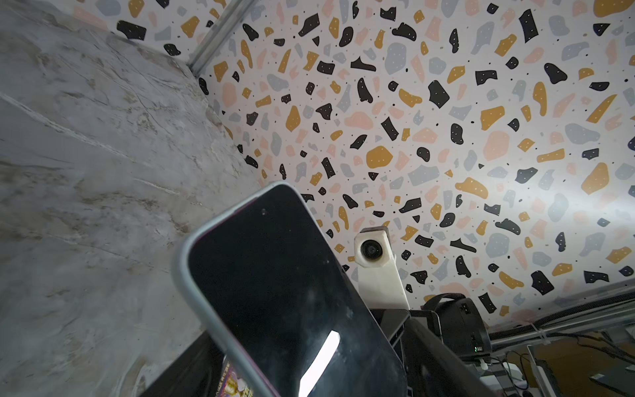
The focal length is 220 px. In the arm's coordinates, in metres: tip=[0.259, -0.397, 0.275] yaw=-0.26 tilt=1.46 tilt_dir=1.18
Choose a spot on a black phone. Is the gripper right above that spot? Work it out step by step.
Black phone: pixel (263, 283)
Spot straight below the gripper: (306, 340)
Error right in the image ≈ -0.029 m
Error up in the image ≈ 0.011 m
Image right, in the arm's axes = (cos(yaw), sin(yaw)) = (cos(-0.26), sin(-0.26)) = (0.966, -0.257)
Image up, in the arm's axes = (-sin(yaw), cos(yaw)) = (0.257, 0.966)
Move = error right × image right + error up × image up = -0.029 × (0.966, -0.257) + 0.011 × (0.257, 0.966) = (-0.025, 0.018) m
Goal = tip + move = (0.259, -0.397) + (-0.025, 0.018) = (0.234, -0.379) m
Distance to move = √((-0.025)² + 0.018²) = 0.031 m
Lined up (within 0.02 m)? 0.031 ≥ 0.02, so no
